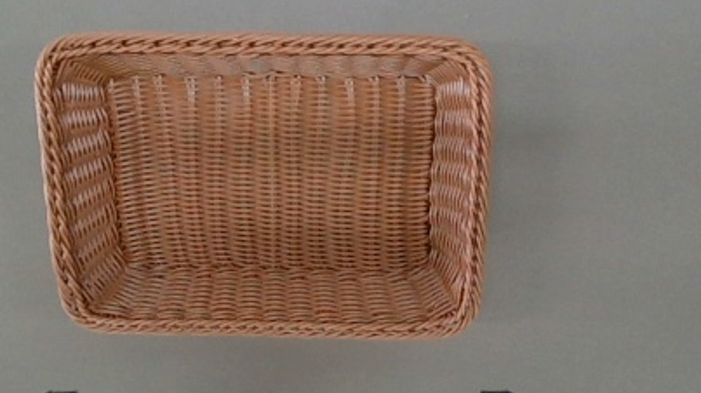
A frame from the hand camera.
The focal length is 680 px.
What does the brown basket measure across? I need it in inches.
around 9.3 inches
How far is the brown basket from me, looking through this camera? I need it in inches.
around 22.7 inches
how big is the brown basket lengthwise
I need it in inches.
around 13.2 inches
